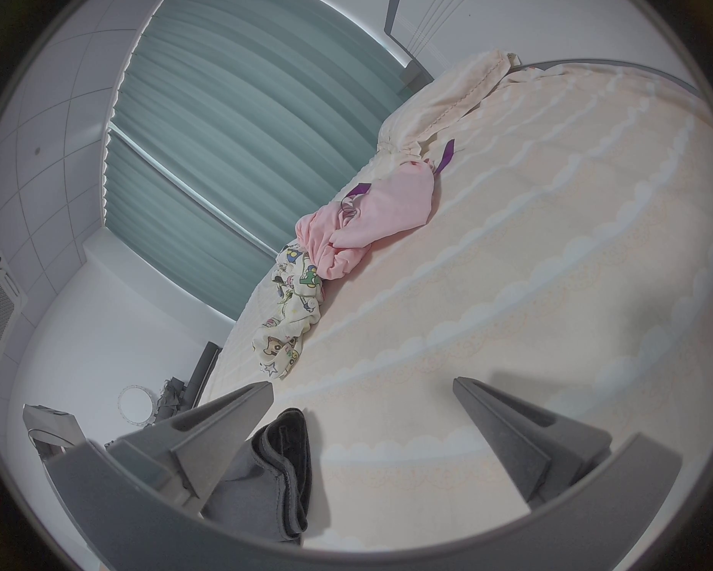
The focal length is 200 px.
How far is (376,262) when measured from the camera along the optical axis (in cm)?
28.6

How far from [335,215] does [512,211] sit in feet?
0.88

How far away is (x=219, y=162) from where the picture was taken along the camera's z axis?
1.23 metres

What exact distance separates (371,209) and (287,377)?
11.41 inches

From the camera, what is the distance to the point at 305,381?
0.25 meters

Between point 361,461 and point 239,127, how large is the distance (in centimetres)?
180.6

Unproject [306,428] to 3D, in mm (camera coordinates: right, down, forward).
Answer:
(-55, 157, 186)

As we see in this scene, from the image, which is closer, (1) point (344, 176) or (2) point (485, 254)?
(2) point (485, 254)

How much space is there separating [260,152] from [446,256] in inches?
63.43

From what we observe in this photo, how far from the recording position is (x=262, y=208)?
4.996 ft

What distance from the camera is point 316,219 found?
0.36 m

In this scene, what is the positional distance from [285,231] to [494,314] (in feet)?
5.86

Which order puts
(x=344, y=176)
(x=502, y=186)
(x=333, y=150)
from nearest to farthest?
(x=502, y=186), (x=333, y=150), (x=344, y=176)

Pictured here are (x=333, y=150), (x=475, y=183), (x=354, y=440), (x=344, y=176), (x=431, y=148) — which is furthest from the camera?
(x=344, y=176)

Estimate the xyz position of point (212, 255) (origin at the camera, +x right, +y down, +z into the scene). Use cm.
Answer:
(-157.8, -32.5, 186.4)

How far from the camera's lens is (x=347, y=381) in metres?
0.19

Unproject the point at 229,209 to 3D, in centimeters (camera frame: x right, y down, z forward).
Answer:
(-113.5, -67.9, 151.2)

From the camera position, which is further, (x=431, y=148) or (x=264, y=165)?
(x=264, y=165)

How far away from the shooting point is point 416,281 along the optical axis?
0.20 metres

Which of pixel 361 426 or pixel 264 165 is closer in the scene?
pixel 361 426

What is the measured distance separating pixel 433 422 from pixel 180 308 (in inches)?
125.11

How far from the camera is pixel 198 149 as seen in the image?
113.2 cm

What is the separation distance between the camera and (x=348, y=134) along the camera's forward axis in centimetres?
114.9
